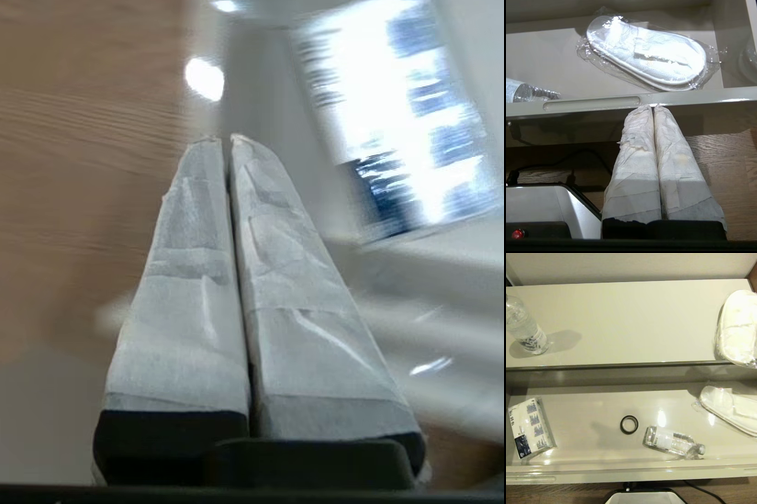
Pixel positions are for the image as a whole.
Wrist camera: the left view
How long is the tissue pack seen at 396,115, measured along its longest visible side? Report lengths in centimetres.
around 18.5 cm

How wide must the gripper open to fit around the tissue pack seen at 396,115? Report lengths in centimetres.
around 11.0 cm

